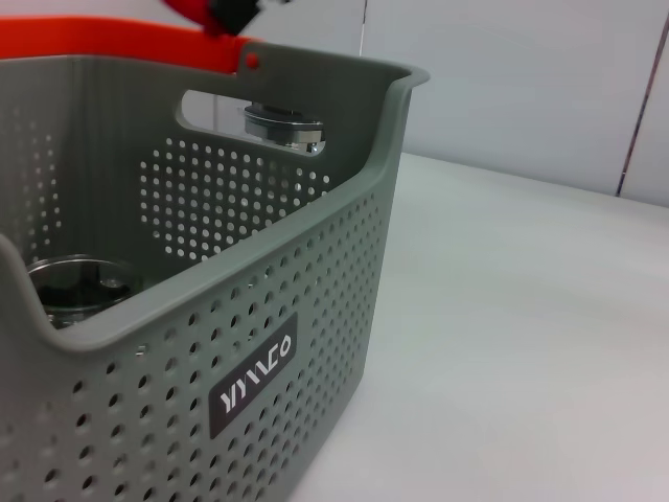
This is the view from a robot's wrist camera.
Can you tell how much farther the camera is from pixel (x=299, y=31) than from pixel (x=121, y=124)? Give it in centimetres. 49 centimetres
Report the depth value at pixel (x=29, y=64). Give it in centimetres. 39 centimetres
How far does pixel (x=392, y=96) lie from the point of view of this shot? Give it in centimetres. 28 centimetres
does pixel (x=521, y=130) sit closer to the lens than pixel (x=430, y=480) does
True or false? false
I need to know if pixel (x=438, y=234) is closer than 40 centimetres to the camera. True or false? false
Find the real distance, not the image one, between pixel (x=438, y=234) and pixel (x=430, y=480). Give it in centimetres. 35 centimetres
